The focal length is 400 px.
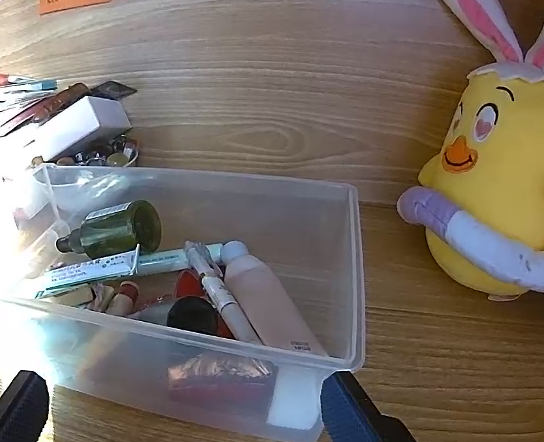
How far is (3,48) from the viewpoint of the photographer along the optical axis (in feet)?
1.197

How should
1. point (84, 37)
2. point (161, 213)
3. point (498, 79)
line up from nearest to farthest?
point (498, 79), point (161, 213), point (84, 37)

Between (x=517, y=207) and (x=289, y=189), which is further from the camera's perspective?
(x=289, y=189)

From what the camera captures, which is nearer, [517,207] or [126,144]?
[517,207]

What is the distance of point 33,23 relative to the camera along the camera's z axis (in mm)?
350

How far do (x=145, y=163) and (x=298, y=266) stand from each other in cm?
21.4

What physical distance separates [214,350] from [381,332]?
0.484 ft

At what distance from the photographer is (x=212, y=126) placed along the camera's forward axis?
39.7 centimetres

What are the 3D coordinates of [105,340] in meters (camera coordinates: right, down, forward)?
(-0.073, 0.053, 0.162)

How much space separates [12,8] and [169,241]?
0.330m

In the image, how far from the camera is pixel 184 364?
16.1 centimetres

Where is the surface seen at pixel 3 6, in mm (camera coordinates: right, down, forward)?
(-282, -261, 337)

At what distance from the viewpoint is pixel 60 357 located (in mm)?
181

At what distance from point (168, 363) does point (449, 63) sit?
0.345 meters

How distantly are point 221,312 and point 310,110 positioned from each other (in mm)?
231

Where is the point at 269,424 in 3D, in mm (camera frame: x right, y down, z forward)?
(2, 98, 179)

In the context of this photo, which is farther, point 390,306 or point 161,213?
point 161,213

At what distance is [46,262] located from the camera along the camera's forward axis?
29.9cm

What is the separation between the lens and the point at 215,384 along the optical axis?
0.543 ft

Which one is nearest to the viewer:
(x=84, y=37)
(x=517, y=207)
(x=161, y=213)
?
(x=517, y=207)

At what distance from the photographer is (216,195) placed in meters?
0.294

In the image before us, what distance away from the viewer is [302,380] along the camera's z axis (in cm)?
15.5

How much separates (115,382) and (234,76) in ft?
0.967
